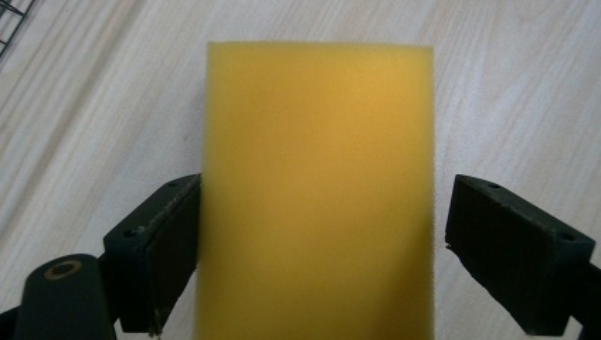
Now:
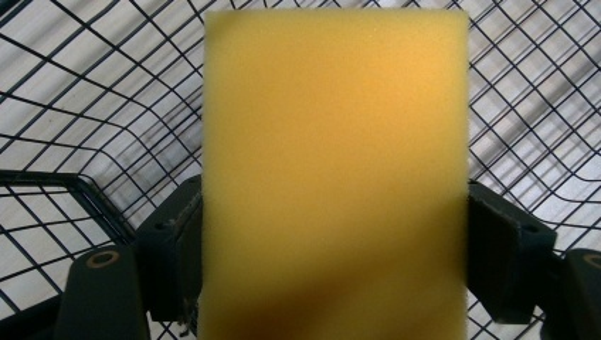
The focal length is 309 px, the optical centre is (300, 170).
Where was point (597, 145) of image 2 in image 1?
out of view
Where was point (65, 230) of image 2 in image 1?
out of view
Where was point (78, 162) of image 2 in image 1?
out of view
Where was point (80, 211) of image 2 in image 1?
out of view
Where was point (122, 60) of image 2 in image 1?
out of view
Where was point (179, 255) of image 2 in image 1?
on the gripper
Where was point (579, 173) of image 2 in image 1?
out of view
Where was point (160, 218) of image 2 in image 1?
on the gripper
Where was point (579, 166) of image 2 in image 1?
out of view
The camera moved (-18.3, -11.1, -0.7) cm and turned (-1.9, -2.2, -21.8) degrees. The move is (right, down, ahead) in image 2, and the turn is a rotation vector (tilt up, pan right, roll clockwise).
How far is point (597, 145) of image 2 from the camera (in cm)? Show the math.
Same point in image 1: out of view, so can't triangulate
Depth by eye ≈ 13.3 cm
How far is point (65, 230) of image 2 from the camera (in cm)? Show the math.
Same point in image 1: out of view, so can't triangulate
Depth by eye ≈ 13.2 cm
